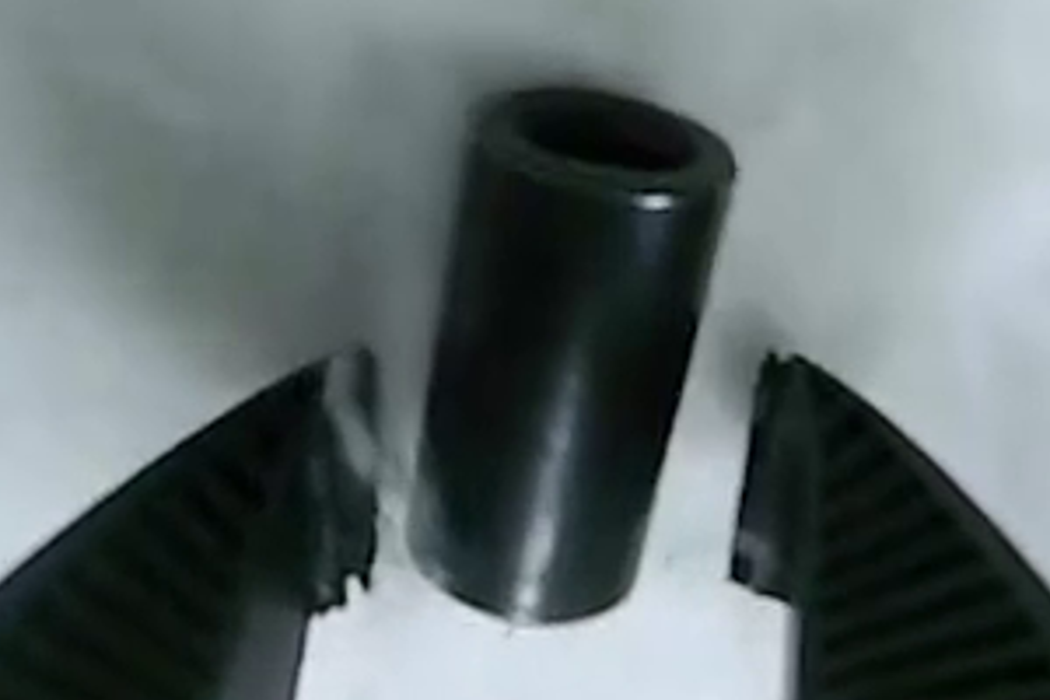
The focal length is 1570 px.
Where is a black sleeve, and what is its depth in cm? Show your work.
Position in the image: (565, 344)
Edges: (490, 613), (615, 92)
Apparent span = √((615 - 490)² + (613 - 92)²) = 536 px
Real span ≈ 4.4 cm
Distance = focal length · real span / apparent span = 1570 · 4.4 / 536 = 12.9 cm
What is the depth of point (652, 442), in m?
0.128
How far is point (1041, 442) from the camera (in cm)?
14.7
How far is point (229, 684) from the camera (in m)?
0.101
